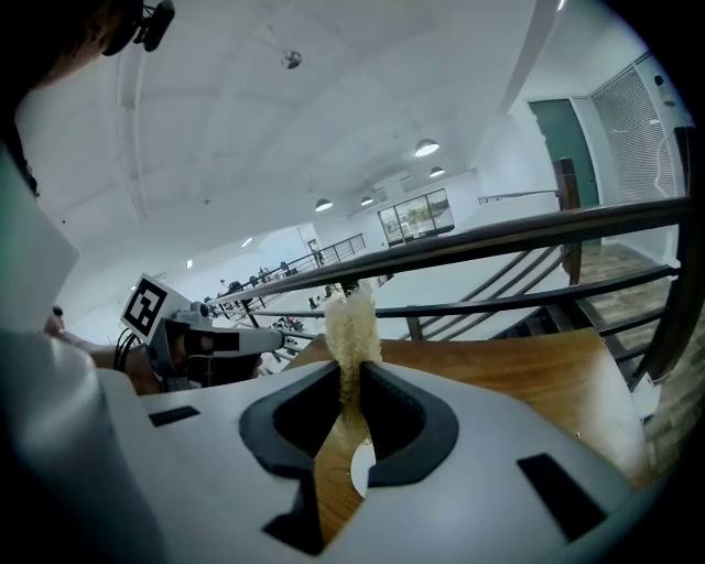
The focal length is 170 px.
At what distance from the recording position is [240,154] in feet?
8.50

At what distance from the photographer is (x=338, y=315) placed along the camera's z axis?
107 mm

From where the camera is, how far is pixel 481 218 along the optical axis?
4.528 ft

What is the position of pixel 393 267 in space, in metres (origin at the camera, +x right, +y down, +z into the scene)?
(0.142, -0.041, 0.509)

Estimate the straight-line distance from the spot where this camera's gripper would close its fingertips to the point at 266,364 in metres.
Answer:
2.25

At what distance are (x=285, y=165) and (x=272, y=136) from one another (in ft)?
3.57

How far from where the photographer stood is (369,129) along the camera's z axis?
3132 millimetres

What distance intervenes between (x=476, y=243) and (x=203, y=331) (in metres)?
0.54

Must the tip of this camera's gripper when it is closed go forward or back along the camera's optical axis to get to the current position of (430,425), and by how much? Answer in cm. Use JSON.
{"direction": "back", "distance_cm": 6.3}

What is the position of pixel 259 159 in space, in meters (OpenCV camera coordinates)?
(-1.992, -2.720, 2.979)

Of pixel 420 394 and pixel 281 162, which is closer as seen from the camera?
pixel 420 394

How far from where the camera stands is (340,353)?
0.332ft

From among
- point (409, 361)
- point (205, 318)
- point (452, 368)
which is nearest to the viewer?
point (205, 318)

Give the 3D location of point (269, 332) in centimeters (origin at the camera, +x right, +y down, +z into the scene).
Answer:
(-8.5, 5.6, 16.6)

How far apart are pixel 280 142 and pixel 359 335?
4.25 metres

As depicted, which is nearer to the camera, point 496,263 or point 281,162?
point 496,263

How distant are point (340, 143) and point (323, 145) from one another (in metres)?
0.46

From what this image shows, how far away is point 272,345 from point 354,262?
460 millimetres

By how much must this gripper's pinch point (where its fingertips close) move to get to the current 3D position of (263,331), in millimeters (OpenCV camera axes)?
(-84, 2, 58)

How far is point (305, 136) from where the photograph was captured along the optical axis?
2.88m

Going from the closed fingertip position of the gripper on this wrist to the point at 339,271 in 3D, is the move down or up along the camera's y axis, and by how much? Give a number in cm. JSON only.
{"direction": "up", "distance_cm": 8.6}

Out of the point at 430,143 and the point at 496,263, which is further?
the point at 430,143

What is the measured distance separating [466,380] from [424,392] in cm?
38.1

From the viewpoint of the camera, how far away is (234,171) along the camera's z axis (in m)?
2.93

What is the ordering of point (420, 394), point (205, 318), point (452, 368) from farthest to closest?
point (452, 368)
point (205, 318)
point (420, 394)

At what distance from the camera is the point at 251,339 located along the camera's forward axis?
0.509ft

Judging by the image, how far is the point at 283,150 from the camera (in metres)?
3.05
